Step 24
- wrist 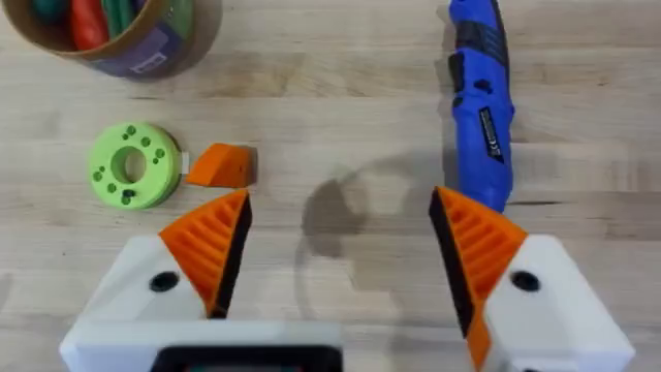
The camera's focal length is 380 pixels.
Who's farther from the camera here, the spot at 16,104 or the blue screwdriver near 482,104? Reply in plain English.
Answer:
Farther: the spot at 16,104
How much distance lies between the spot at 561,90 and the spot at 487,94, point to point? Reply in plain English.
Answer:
Straight line: 94 millimetres.
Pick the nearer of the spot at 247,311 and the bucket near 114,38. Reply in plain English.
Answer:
The bucket near 114,38 is the nearer one.
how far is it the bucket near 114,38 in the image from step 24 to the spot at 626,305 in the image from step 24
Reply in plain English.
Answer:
526 millimetres
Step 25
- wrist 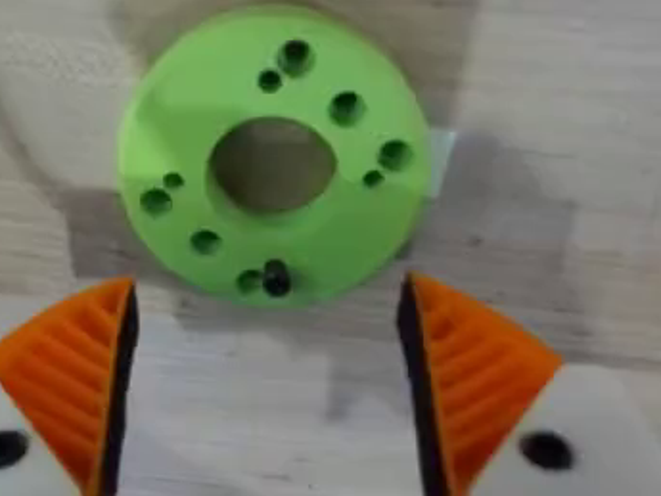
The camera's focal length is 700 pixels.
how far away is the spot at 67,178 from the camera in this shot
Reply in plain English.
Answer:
217 millimetres.
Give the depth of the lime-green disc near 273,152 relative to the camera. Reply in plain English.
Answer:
The depth is 214 millimetres.
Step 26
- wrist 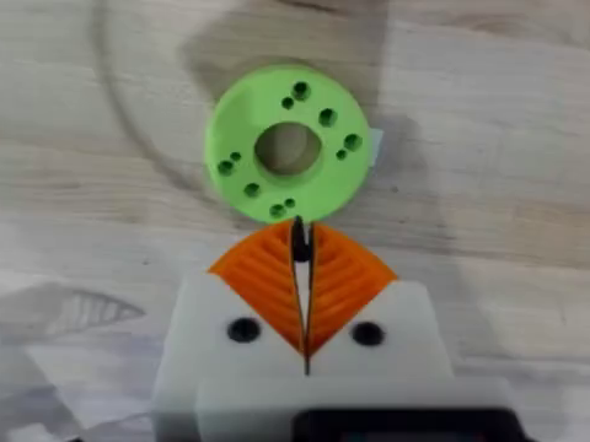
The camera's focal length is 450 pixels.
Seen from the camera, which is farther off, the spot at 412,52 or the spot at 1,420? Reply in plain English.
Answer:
I think the spot at 1,420.
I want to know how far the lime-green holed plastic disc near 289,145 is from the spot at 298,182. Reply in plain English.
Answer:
They're about 22 millimetres apart.
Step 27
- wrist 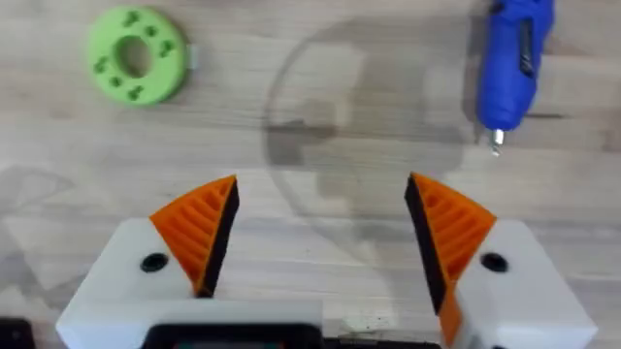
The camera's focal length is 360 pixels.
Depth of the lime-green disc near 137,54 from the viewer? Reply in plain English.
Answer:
That's 343 millimetres.
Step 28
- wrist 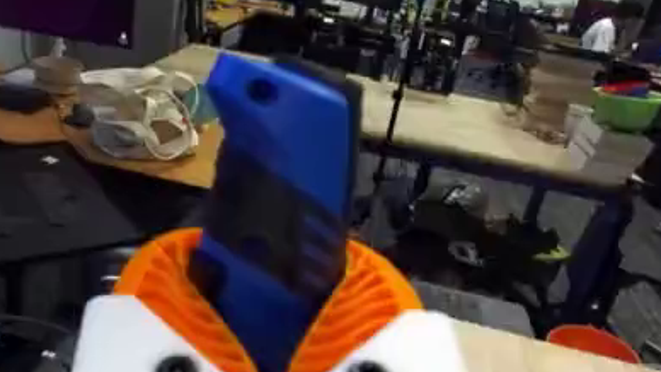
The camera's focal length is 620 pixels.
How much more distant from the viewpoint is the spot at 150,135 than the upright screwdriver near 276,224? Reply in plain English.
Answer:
It's 1149 millimetres farther away.
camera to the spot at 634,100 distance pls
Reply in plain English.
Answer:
I'd estimate 1932 millimetres.
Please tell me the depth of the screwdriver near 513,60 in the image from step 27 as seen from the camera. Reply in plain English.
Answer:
I'd say 299 millimetres.
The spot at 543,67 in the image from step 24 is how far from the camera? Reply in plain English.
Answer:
370 millimetres or so.
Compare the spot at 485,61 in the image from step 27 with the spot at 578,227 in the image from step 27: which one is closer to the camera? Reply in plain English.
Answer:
The spot at 485,61 in the image from step 27 is closer.
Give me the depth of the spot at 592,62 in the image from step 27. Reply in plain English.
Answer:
339 millimetres or so.
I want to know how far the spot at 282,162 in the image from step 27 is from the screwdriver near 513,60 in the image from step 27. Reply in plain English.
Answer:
Roughly 229 millimetres in a straight line.
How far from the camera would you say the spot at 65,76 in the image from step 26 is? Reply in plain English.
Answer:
Looks like 234 millimetres.
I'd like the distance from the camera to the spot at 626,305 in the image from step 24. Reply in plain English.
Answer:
I'd say 355 millimetres.
